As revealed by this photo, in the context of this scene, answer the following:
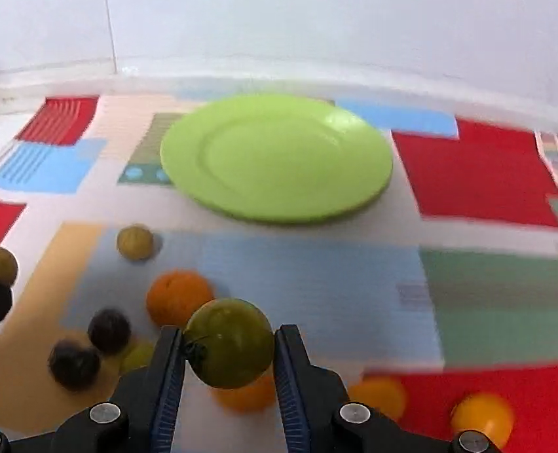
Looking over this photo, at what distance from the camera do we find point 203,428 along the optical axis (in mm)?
194

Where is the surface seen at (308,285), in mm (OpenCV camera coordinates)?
(20, 40, 276)

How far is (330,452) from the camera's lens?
0.069 metres

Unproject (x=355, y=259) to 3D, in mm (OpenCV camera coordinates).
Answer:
(58, 24, 297)

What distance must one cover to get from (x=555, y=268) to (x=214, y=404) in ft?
1.009

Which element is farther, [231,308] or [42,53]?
[42,53]

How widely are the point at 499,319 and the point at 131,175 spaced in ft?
1.113

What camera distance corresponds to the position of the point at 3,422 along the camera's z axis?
0.572ft

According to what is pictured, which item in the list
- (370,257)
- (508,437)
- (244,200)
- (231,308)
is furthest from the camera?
(244,200)

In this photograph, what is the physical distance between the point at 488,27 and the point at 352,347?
0.411 m

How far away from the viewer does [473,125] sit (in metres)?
0.457

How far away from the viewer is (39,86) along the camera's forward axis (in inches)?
17.70

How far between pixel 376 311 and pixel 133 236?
0.576 ft

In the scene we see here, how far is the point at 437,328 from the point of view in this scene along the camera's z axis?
0.254 meters

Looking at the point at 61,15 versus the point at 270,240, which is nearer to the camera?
the point at 270,240

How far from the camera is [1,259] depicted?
5.29 inches

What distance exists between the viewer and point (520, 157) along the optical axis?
1.409ft
